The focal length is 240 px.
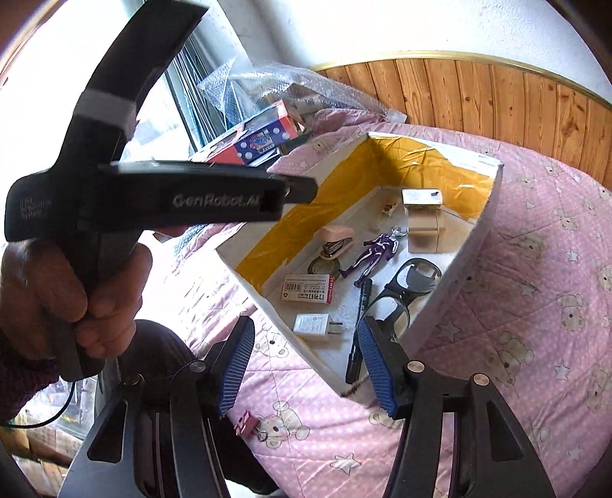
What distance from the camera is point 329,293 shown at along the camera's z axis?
0.302m

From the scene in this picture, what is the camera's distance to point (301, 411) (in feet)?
0.741

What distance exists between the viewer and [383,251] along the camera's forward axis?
31.7cm

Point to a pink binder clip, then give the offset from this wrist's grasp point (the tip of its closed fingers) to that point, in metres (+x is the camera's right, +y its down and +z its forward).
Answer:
(245, 421), offset (-0.072, 0.154, 0.094)

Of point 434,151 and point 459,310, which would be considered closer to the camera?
point 459,310

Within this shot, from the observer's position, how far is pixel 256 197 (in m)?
0.084

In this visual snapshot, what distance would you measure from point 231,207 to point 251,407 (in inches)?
10.41

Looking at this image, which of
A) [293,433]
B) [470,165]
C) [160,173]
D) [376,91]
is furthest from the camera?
[376,91]

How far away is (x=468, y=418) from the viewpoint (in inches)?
1.92

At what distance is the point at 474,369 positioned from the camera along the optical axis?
0.182m

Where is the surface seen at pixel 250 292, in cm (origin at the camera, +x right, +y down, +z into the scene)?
(-5.0, 2.9, 20.8)

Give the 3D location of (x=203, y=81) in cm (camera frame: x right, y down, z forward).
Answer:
(-38.9, -68.0, 64.2)

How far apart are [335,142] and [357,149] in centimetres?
28.0

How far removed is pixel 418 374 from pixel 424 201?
26.5cm

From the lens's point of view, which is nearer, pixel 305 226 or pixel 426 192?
pixel 426 192

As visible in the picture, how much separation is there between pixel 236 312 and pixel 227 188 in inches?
11.96

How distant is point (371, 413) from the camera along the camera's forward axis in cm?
20.0

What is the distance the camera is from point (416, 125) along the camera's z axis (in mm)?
551

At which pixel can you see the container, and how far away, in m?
(474, 230), 0.155 m
